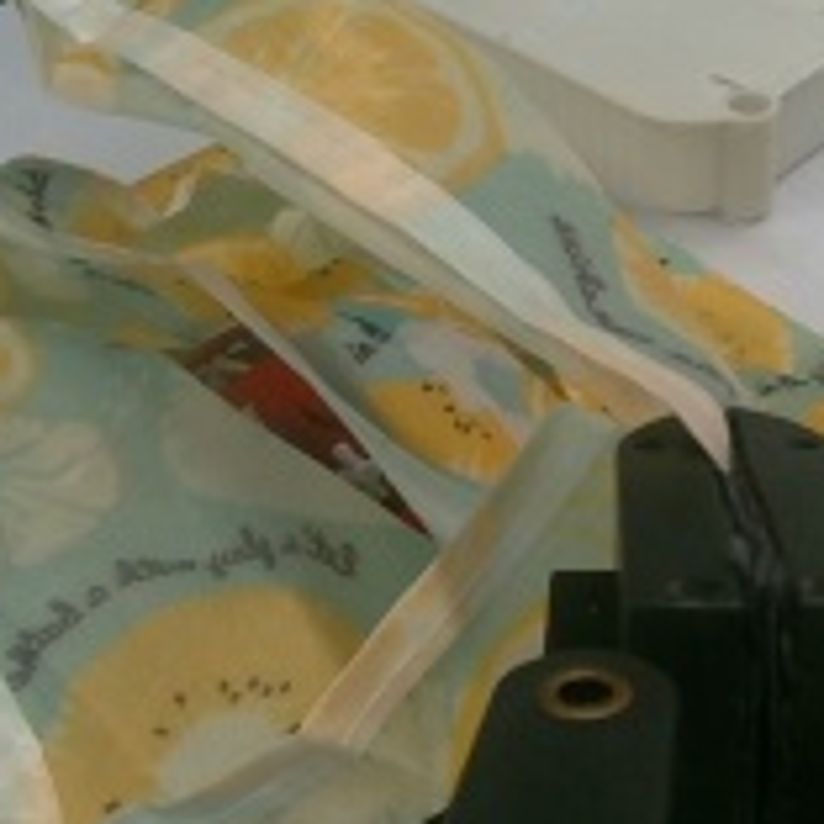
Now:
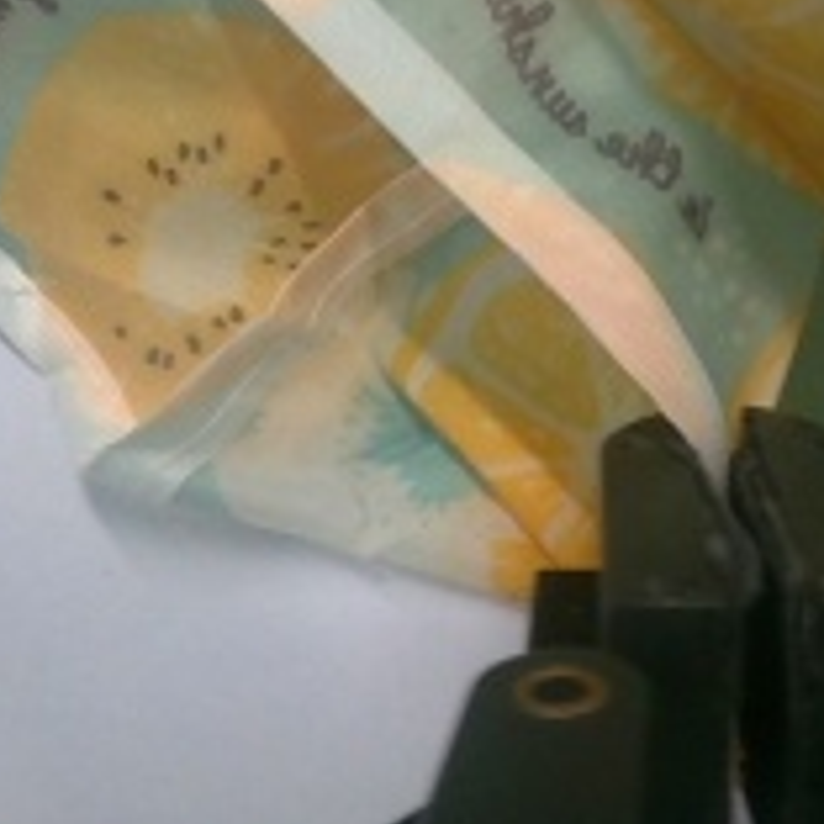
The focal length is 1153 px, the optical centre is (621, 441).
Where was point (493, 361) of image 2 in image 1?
out of view
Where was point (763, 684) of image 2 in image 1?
on the gripper
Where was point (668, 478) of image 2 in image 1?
on the gripper
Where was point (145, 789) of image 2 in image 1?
out of view
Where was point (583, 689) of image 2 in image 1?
on the gripper
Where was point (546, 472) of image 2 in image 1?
out of view
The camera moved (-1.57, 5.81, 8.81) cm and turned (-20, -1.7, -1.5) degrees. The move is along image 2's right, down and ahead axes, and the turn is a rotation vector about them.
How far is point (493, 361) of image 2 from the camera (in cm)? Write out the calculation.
Same point in image 1: out of view, so can't triangulate
Depth by eye ≈ 12.1 cm
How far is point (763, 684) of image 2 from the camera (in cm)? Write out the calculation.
Same point in image 1: it moves with the camera, so can't triangulate
Depth by eye ≈ 8.1 cm
